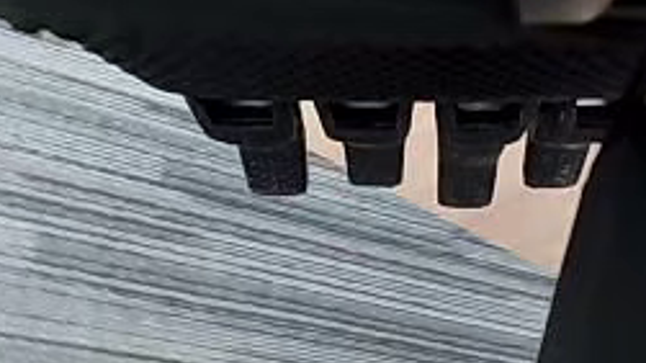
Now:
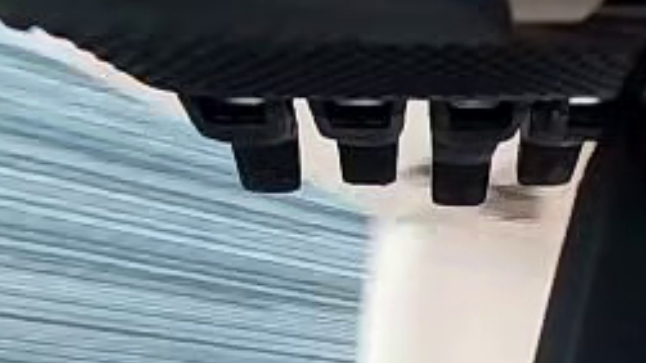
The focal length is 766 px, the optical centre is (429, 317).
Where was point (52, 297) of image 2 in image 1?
[292, 359]
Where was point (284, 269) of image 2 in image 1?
[487, 332]
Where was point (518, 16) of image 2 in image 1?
on the gripper
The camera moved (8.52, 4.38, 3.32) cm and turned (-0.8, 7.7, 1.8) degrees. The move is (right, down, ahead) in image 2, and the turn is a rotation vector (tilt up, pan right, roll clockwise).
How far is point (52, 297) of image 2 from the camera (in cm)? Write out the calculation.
Match in image 1: (292, 359)
Lens distortion: small
Without the rotation = (292, 359) rotated by (0.8, -7.7, -1.8) degrees = (184, 356)
Disparity in x = 184 - 52 = 132 px
Pixels from centre = 184 - 429 = -245 px
Depth = (focal length · move right - pixels from centre · move ahead) / disparity = (766 · 8.52 - (-245) · 3.32) / 132 = (6526.32 - (-813.4)) / 132 = 7339.72 / 132 = 55.6 cm
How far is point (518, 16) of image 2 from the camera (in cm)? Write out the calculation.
Match in image 1: it moves with the camera, so can't triangulate
Depth by eye ≈ 5.5 cm
